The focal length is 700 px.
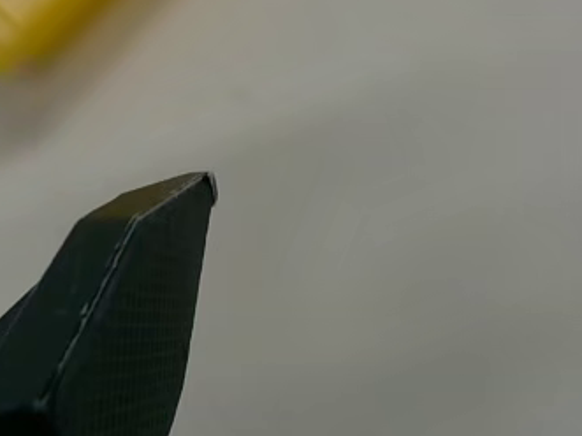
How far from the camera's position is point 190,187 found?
9.5 centimetres

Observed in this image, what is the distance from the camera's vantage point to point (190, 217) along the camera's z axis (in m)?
0.09

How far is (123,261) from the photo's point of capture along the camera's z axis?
7.2 centimetres

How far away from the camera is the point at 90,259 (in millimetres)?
72

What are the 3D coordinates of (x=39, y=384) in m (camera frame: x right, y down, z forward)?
(-0.020, 0.013, 0.061)

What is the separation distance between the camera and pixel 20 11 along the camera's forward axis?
192 mm

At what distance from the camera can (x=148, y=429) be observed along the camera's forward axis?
7.9 centimetres

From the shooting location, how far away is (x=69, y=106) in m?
0.21

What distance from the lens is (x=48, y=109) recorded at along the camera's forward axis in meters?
0.21

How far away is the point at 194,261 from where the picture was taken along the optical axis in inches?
3.75
